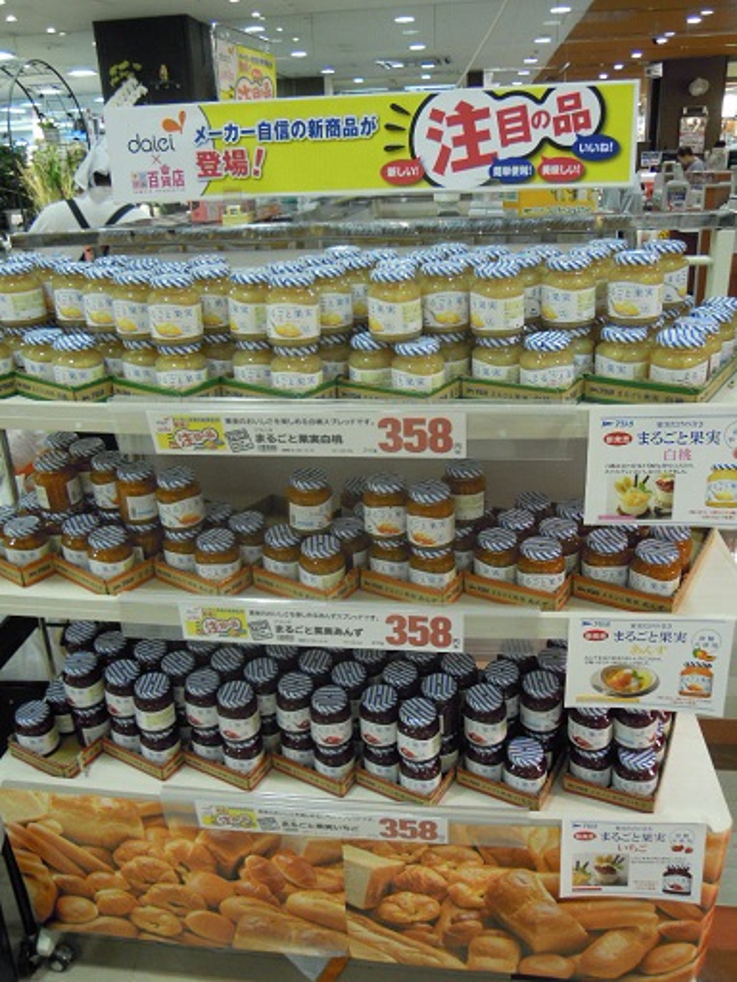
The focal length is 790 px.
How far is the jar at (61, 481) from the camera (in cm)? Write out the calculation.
Edge pixels: (58, 450), (58, 514)
Physical size ≈ 11.5 cm
Size in pixels = 514 − 450 = 64 px
Depth = focal length × physical size / size in pixels = 790 × 11.5 / 64 = 142.0 cm
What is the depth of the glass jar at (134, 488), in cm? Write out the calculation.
Edge pixels: (134, 460), (138, 525)
Physical size ≈ 11.2 cm
Size in pixels = √((138 − 134)² + (525 − 460)²) = 65 px
Depth = focal length × physical size / size in pixels = 790 × 11.2 / 65 = 136.1 cm
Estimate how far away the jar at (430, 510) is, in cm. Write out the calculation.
Edge pixels: (430, 480), (430, 549)
Physical size ≈ 10.8 cm
Size in pixels = 549 − 480 = 69 px
Depth = focal length × physical size / size in pixels = 790 × 10.8 / 69 = 123.7 cm
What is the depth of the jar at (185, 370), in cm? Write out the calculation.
Edge pixels: (155, 367), (208, 367)
Physical size ≈ 8.1 cm
Size in pixels = 208 − 155 = 53 px
Depth = focal length × physical size / size in pixels = 790 × 8.1 / 53 = 120.7 cm
